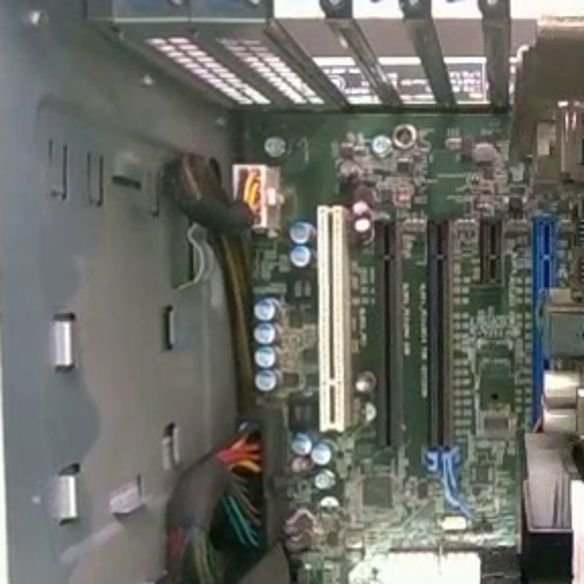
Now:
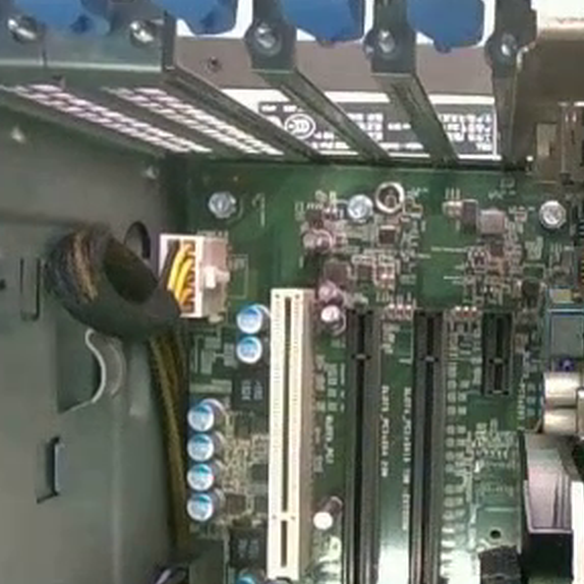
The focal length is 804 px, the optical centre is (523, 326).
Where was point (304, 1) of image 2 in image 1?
out of view
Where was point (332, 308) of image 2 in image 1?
[363, 220]
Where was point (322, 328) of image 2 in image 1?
[355, 239]
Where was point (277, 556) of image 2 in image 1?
[327, 414]
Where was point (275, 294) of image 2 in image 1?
[320, 210]
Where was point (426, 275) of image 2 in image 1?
[434, 196]
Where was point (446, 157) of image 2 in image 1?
[448, 103]
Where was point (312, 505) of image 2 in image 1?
[352, 377]
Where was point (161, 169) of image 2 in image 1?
[229, 119]
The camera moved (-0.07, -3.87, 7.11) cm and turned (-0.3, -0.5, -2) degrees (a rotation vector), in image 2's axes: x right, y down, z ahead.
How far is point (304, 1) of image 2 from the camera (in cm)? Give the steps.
Match in image 1: out of view, so can't triangulate
Depth by eye ≈ 12.2 cm
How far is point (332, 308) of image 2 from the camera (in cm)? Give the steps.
Match in image 1: (363, 220)
Lens distortion: small
Corrected for the turn = (363, 220) rotated by (0.3, 0.5, 2) degrees = (374, 211)
Parallax in y = 211 − 308 = -97 px
Pixels from centre = 211 − 326 = -115 px
Depth = (focal length × move down − pixels from centre × move ahead) ÷ parallax = (804 × (-3.87) − (-115) × 7.11) ÷ (-97) = (-3111.48 − (-817.65)) ÷ (-97) = -2293.83 ÷ (-97) = 23.6 cm
